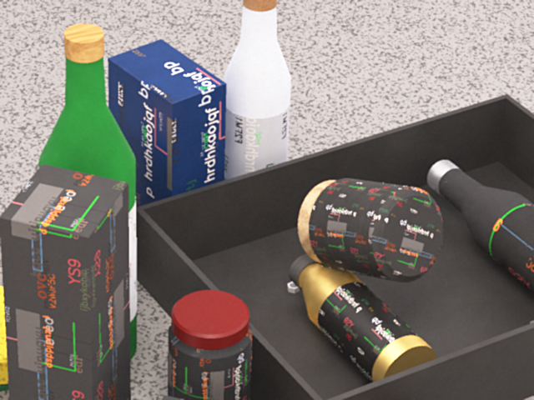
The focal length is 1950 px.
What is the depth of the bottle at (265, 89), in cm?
170.6
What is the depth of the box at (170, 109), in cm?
174.6
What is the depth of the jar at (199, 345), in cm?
150.4
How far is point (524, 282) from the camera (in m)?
1.68
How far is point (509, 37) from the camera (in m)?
2.09
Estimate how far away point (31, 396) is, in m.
1.50
